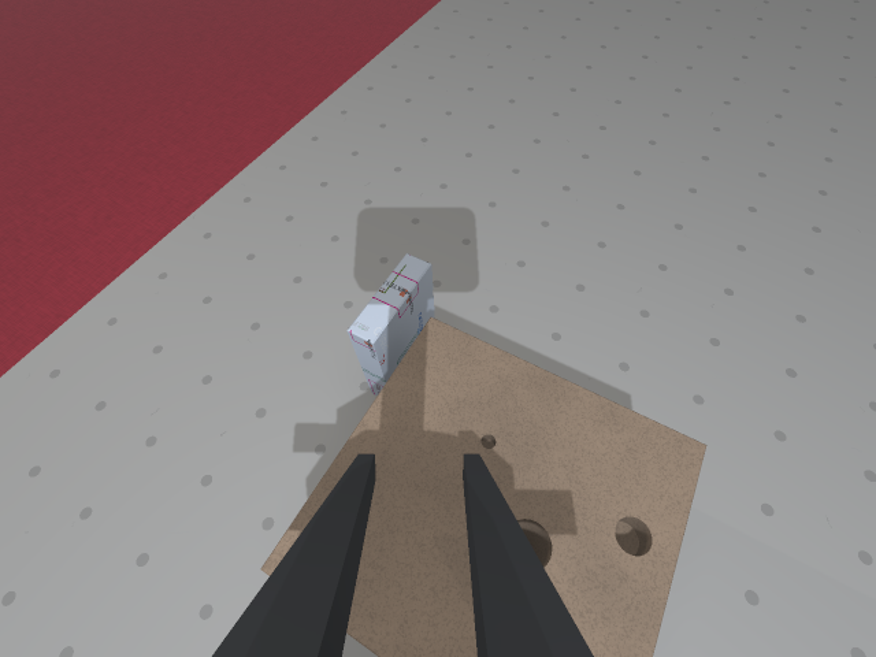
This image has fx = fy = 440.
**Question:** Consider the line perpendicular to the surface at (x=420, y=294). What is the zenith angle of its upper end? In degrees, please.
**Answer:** 90°

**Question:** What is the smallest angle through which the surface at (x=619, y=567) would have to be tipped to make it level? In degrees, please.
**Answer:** 0°

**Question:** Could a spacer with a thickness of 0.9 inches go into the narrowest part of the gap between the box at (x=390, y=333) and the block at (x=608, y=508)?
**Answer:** nope

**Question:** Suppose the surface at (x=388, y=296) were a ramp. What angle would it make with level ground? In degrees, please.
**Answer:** 0°

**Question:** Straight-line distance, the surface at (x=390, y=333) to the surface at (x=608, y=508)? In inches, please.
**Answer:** 4.7 inches

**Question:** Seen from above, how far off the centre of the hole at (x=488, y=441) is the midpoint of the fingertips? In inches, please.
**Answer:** 1.2 inches

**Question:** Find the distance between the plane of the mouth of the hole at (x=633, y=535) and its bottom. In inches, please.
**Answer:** 0.5 inches

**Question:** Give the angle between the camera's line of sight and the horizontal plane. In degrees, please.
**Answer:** 59°

